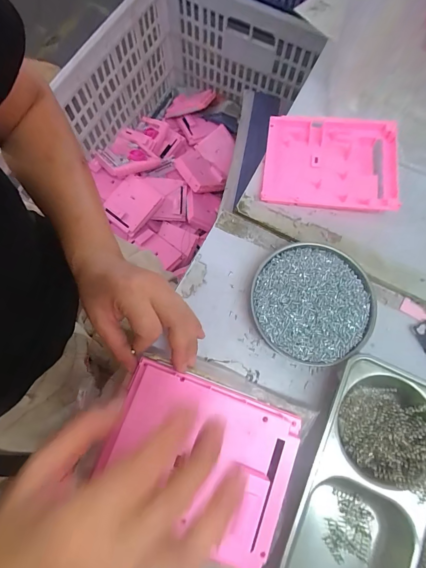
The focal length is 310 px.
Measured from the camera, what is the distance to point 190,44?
1.008 metres

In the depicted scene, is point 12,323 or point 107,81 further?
point 107,81

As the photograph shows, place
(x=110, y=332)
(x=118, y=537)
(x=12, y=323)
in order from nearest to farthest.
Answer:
(x=118, y=537), (x=110, y=332), (x=12, y=323)

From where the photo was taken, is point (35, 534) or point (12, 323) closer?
point (35, 534)

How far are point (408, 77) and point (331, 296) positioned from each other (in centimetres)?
33.0

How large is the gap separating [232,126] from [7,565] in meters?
1.160

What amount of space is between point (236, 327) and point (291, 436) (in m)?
0.126

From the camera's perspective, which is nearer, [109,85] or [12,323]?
[12,323]

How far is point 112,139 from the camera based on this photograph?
3.346 ft

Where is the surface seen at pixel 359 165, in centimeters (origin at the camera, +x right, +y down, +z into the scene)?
(18.5, -14.9, 38.8)

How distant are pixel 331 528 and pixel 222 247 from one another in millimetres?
313

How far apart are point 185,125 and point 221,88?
0.201 metres

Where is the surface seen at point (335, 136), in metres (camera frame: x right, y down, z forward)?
(0.160, -0.192, 0.400)

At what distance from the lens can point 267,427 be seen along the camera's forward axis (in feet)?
0.884

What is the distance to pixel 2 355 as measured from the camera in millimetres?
370

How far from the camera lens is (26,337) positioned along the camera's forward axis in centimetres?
37.6

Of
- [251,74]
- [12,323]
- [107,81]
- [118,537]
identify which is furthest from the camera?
[251,74]

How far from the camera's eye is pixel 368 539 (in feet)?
0.973

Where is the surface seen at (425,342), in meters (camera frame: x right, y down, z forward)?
(0.243, 0.067, 0.351)

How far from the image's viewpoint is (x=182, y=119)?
108.7 centimetres

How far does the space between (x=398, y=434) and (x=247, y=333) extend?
179 millimetres

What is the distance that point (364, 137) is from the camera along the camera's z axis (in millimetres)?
401

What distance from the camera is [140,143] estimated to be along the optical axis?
1020 millimetres
